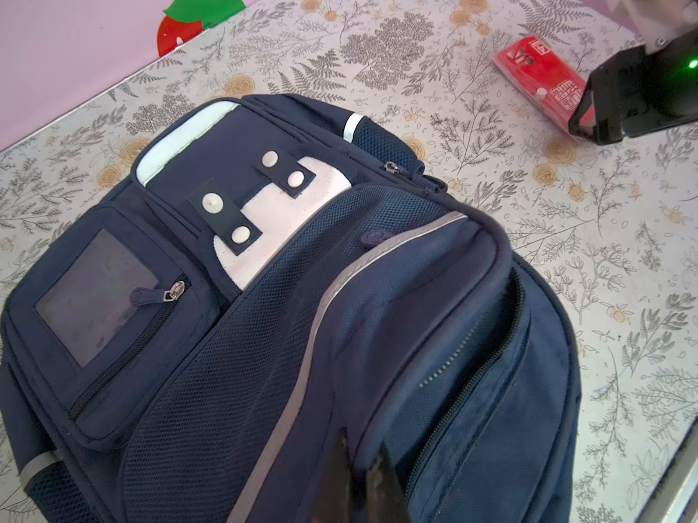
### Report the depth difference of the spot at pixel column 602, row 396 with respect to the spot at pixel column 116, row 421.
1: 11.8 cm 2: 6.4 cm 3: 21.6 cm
2: 6.4 cm

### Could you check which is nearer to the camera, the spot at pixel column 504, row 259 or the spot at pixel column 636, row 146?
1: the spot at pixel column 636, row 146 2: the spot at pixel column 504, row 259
2: the spot at pixel column 504, row 259

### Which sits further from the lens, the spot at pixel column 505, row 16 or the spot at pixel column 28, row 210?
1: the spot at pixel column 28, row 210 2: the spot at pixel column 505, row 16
2: the spot at pixel column 505, row 16

